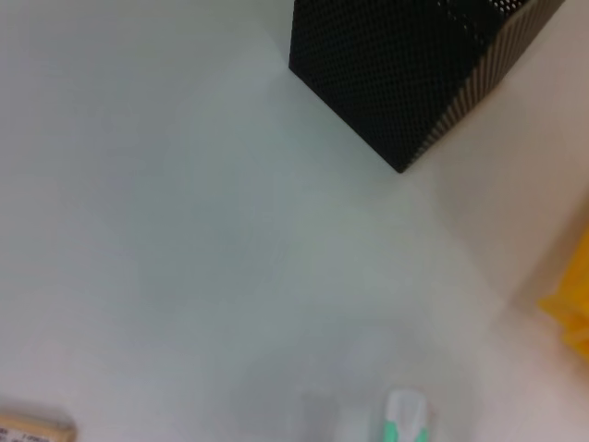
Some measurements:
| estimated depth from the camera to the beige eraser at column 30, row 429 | 21 cm |
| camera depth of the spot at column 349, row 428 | 22 cm |
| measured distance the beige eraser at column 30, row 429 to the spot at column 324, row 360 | 11 cm |
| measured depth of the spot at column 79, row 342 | 22 cm |
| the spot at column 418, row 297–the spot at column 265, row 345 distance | 7 cm |
